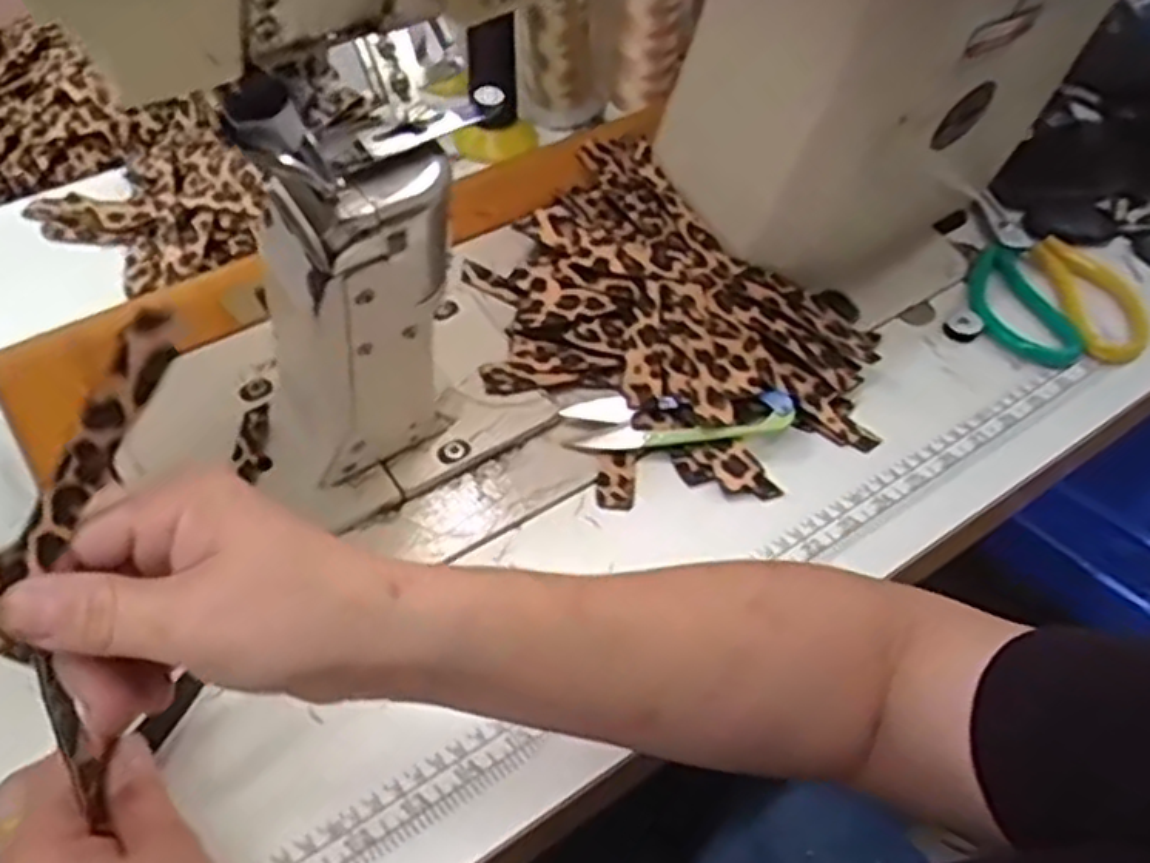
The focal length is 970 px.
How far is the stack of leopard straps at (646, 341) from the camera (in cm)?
55.5
